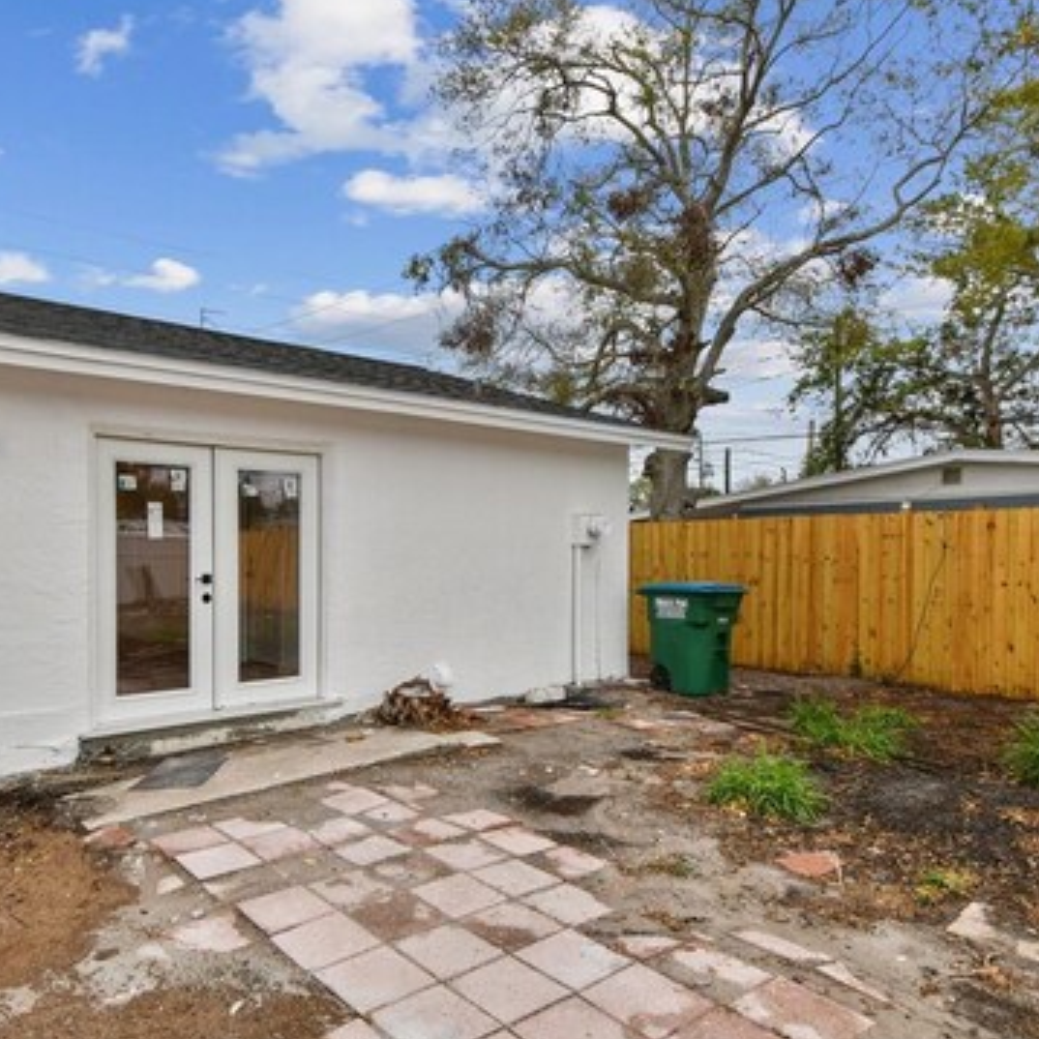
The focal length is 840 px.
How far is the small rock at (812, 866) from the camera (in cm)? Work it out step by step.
Opposite edges: (777, 865), (841, 865)
Actual size: about 29.1 cm
Size in the image = 841 - 777 = 64 px
Distance = focal length * actual size / size in the image = 840 * 29.1 / 64 = 381.9 cm
